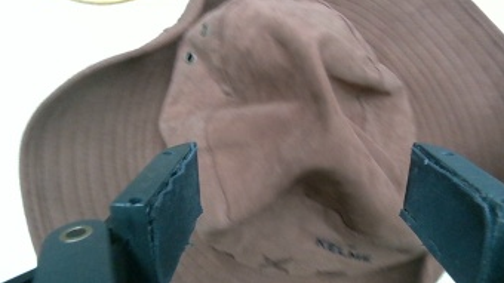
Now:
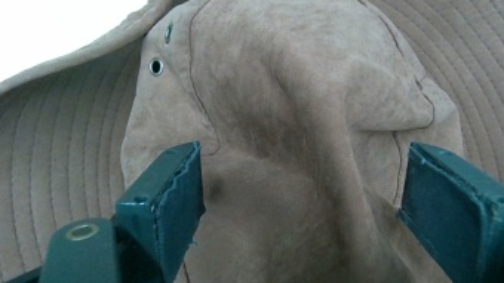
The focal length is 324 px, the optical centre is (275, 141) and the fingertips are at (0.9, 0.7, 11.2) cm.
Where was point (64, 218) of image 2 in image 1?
[111, 180]
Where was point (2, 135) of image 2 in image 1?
[71, 113]
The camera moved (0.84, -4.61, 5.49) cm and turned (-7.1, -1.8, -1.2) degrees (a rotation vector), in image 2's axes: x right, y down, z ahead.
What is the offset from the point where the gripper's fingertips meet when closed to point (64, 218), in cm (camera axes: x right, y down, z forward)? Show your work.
In image 1: (111, 180)
Lens distortion: small
Without the rotation = (111, 180) rotated by (7.1, 1.8, 1.2) degrees = (124, 136)
Disparity in y = 136 - 218 = -82 px
Pixels from centre = 136 - 141 = -5 px
Depth = (focal length * move down - pixels from centre * move ahead) / disparity = (324 * (-4.61) - (-5) * 5.49) / (-82) = (-1493.64 - (-27.45)) / (-82) = -1466.19 / (-82) = 17.9 cm
Right of the camera = (x - centre x) * depth / focal length = (64 - 275) * 17.9 / 324 = -11.7 cm
Down from the camera = (y - centre y) * depth / focal length = (218 - 141) * 17.9 / 324 = 4.3 cm
Offset = (right, down, depth) - fingertips = (-11.7, 4.3, 17.9) - (0.9, 0.7, 11.2) = (-12.6, 3.6, 6.7) cm
Between the fingers? no
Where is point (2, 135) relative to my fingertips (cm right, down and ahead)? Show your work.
In image 1: (71, 113)
Lens distortion: small
Without the rotation = (71, 113) rotated by (7.1, 1.8, 1.2) degrees = (82, 69)
Disparity in x = 82 - 2 = 80 px
Pixels from centre = 82 - 275 = -193 px
Depth = (focal length * move right - pixels from centre * move ahead) / disparity = (324 * 0.84 - (-193) * 5.49) / 80 = (272.16 - (-1059.57)) / 80 = 1331.73 / 80 = 16.6 cm
Right of the camera ~ -14.2 cm
Down from the camera ~ -0.3 cm
Offset = (right, down, depth) - fingertips = (-14.2, -0.3, 16.6) - (0.9, 0.7, 11.2) = (-15.1, -1.0, 5.4) cm
Between the fingers? no
